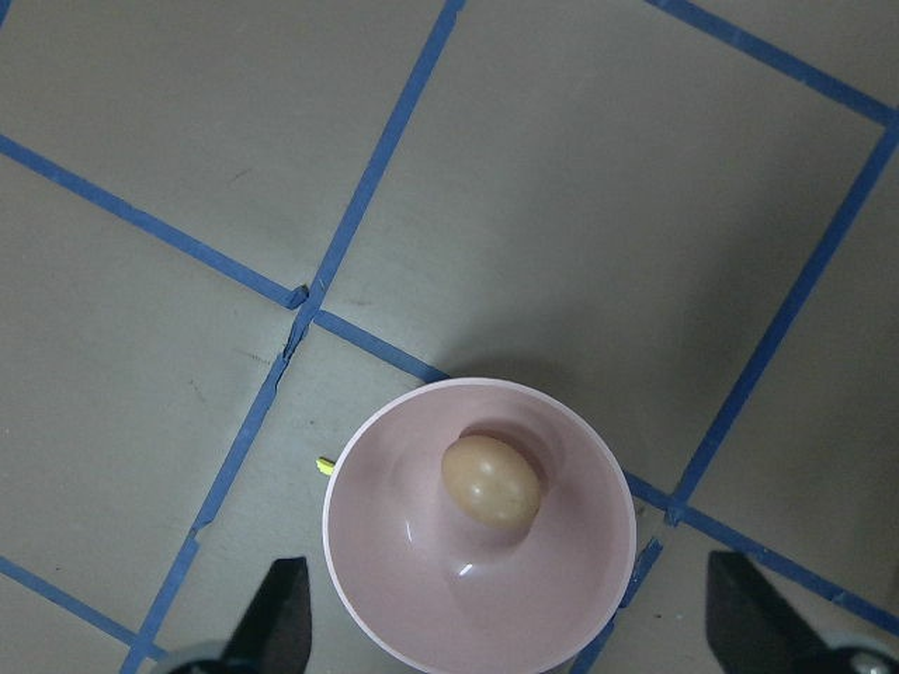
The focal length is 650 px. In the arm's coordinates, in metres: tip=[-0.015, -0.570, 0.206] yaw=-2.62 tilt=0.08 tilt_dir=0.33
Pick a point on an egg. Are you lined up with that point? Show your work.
Egg: pixel (492, 483)
Where the gripper would land: (504, 415)
Offset right in the image ≈ -0.006 m
Offset up in the image ≈ -0.033 m
Image right, in the arm's axes = (cos(yaw), sin(yaw)) = (cos(-2.62), sin(-2.62)) = (-0.867, -0.498)
Image up, in the arm's axes = (-sin(yaw), cos(yaw)) = (0.498, -0.867)
Move = offset right × image right + offset up × image up = -0.006 × (-0.867, -0.498) + (-0.033) × (0.498, -0.867) = (-0.011, 0.032) m
Target = tip + move = (-0.015, -0.570) + (-0.011, 0.032) = (-0.026, -0.538) m
Distance to move = √((-0.011)² + 0.032²) = 0.034 m
Lined up (within 0.02 m)? 0.034 ≥ 0.02, so no
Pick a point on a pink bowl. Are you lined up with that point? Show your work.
Pink bowl: pixel (457, 596)
Where the gripper would land: (504, 415)
Offset right in the image ≈ -0.026 m
Offset up in the image ≈ -0.104 m
Image right, in the arm's axes = (cos(yaw), sin(yaw)) = (cos(-2.62), sin(-2.62)) = (-0.867, -0.498)
Image up, in the arm's axes = (-sin(yaw), cos(yaw)) = (0.498, -0.867)
Move = offset right × image right + offset up × image up = -0.026 × (-0.867, -0.498) + (-0.104) × (0.498, -0.867) = (-0.029, 0.103) m
Target = tip + move = (-0.015, -0.570) + (-0.029, 0.103) = (-0.044, -0.467) m
Distance to move = √((-0.029)² + 0.103²) = 0.107 m
Lined up (within 0.02 m)? 0.107 ≥ 0.02, so no
